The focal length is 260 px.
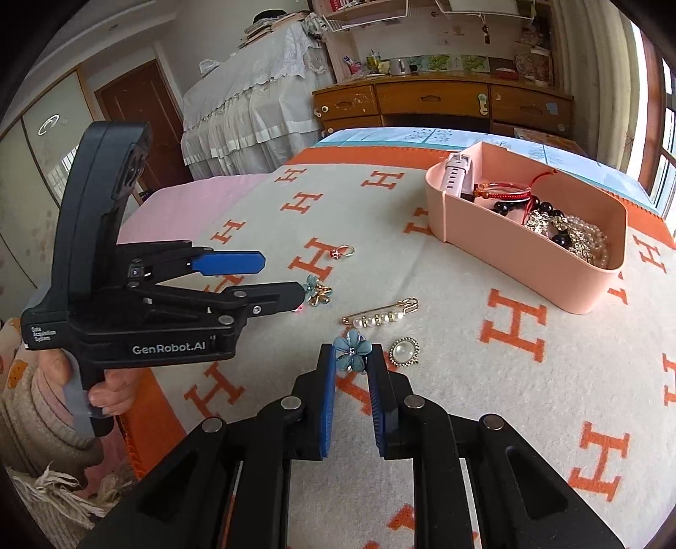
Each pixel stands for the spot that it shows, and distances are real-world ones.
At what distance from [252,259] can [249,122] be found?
59.56 inches

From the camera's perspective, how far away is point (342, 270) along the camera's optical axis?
0.606ft

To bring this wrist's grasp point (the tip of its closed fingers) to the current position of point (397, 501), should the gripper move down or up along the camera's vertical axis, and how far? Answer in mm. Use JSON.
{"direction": "down", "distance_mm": 55}

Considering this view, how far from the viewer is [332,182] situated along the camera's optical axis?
0.949ft

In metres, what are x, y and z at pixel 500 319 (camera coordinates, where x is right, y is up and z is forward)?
(0.087, -0.017, 0.129)

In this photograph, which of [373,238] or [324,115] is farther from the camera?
[324,115]

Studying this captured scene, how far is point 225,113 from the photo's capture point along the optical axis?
1.319 metres

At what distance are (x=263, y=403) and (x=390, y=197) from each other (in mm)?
206

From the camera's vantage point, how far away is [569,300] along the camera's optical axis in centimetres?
11.0

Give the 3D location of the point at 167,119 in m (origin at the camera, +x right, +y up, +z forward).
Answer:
(-2.259, 2.134, 2.126)

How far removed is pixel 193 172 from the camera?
1980 mm

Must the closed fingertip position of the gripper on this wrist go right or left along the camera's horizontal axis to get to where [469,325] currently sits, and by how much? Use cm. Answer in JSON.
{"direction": "right", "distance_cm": 6.6}

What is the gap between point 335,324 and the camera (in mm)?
155

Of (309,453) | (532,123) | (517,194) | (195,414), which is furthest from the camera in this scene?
(532,123)

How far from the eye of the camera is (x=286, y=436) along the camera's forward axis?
0.217 feet

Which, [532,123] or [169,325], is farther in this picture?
[532,123]

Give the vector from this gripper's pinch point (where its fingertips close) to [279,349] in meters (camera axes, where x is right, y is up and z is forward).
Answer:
(-0.043, 0.000, 0.024)

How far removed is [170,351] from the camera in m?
0.087

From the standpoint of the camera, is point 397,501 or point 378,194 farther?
point 378,194

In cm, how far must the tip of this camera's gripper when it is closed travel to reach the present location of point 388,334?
2.8

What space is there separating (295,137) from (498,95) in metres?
1.015

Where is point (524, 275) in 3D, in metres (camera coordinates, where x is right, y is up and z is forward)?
(0.108, 0.009, 0.133)

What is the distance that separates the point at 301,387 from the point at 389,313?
78 mm

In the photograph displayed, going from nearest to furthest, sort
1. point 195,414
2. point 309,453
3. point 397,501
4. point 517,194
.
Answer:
point 309,453, point 397,501, point 195,414, point 517,194

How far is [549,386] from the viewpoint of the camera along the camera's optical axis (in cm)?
9.6

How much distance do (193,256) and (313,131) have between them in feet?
4.519

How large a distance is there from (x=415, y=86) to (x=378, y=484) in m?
1.185
